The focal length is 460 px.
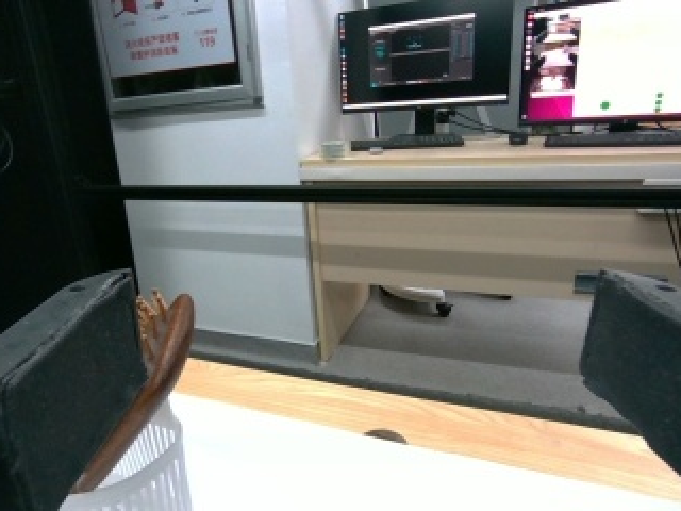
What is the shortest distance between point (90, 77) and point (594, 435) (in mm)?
1564

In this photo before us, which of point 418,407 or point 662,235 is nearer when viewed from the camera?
point 418,407

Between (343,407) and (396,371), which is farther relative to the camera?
(396,371)

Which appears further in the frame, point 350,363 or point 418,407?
point 350,363

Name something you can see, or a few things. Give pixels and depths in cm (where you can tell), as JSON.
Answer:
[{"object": "brush", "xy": [154, 373]}, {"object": "wooden desk", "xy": [526, 224], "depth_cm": 131.2}]

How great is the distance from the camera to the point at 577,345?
1.70 m

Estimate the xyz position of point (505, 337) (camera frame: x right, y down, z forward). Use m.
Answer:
(0.624, 0.311, 1.786)

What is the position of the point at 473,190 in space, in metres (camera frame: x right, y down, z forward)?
(0.289, -0.142, 1.024)

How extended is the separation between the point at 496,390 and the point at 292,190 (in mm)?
909

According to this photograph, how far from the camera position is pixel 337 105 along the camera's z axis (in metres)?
1.72

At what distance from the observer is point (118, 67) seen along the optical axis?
1.54 metres

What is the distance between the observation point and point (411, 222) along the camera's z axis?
1426mm

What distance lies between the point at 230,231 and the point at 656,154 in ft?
4.15

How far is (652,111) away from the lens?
4.508 feet

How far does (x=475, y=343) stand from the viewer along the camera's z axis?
1751mm

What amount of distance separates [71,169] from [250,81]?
2.063 feet

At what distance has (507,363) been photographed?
5.324 ft

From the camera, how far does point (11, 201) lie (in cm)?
139.0
